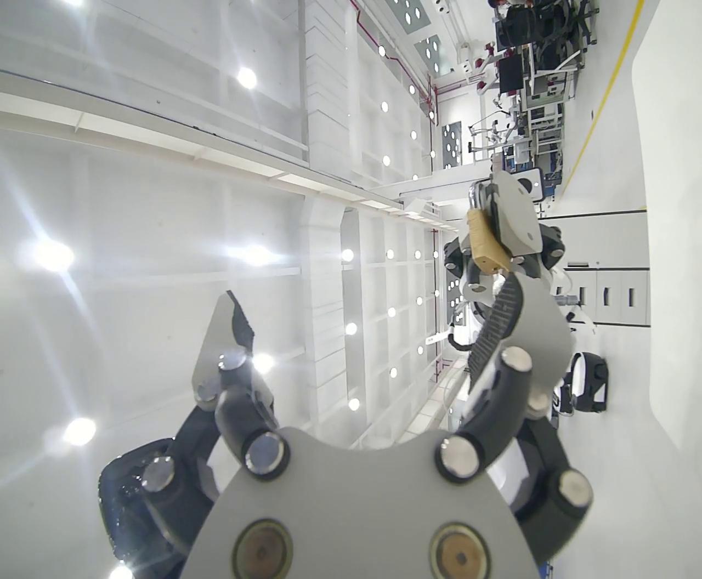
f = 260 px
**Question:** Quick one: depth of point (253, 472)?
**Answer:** 52 millimeters

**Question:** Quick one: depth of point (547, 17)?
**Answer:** 2713 millimeters

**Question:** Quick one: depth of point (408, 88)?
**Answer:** 5704 millimeters

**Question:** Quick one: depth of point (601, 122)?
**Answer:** 2678 millimeters

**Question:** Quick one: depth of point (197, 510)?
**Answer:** 58 millimeters

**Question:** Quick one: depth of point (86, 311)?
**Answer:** 2369 millimeters

